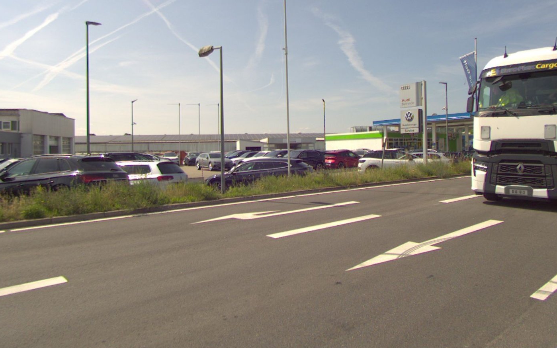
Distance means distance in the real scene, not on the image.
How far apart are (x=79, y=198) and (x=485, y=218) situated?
27.3 feet

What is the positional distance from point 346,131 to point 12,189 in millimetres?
60773

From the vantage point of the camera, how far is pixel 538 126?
9415 millimetres

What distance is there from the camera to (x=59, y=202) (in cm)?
792

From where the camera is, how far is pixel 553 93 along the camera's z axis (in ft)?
32.7

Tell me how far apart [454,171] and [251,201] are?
1285 cm

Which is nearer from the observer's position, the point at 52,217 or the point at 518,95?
the point at 52,217

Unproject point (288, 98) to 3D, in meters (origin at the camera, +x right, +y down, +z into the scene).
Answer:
(0.34, -2.60, 14.02)

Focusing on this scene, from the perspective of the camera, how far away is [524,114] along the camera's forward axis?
9.63m

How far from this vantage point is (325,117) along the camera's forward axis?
5479 centimetres

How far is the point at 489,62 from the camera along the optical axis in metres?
10.5

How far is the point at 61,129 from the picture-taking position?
5523cm

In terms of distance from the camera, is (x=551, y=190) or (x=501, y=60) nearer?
(x=551, y=190)

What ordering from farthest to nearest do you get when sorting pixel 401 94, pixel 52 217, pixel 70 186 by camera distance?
pixel 401 94 → pixel 70 186 → pixel 52 217

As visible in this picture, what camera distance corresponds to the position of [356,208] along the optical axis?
948cm

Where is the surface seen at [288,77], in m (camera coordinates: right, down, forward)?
(0.35, -3.35, 14.14)

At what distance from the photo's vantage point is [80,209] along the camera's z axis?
7.99 m

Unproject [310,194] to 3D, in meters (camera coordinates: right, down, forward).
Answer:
(0.93, 0.58, 11.66)

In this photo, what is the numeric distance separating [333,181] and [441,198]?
145 inches

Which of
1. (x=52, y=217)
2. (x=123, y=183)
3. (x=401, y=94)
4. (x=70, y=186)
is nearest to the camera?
(x=52, y=217)

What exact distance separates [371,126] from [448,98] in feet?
91.2

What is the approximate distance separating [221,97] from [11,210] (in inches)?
222
